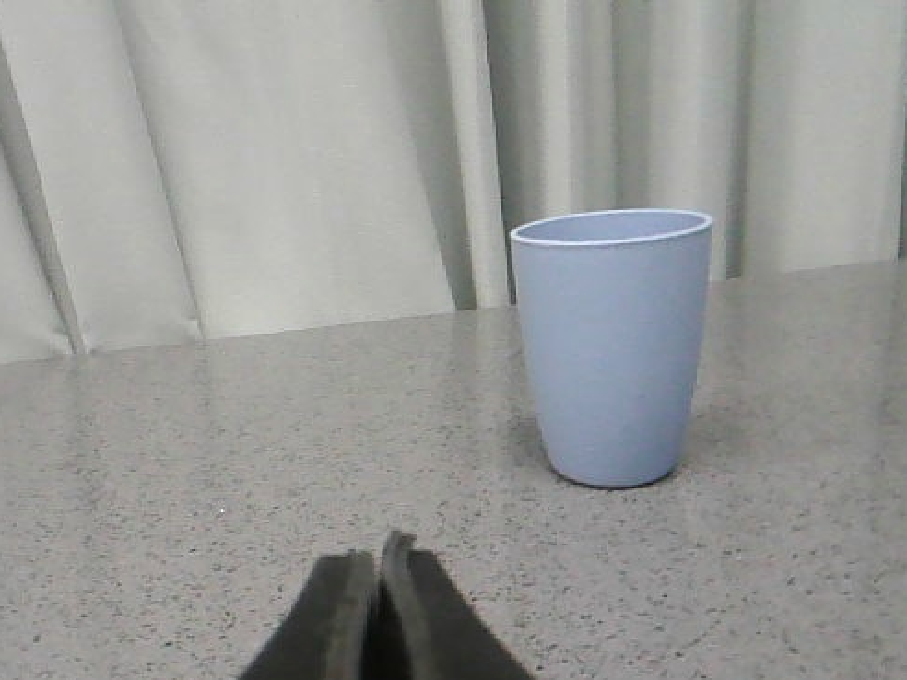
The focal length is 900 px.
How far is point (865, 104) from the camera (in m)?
0.68
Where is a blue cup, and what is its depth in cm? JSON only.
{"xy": [612, 284], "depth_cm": 33.7}
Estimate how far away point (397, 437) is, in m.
0.46
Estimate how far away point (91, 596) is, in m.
0.34
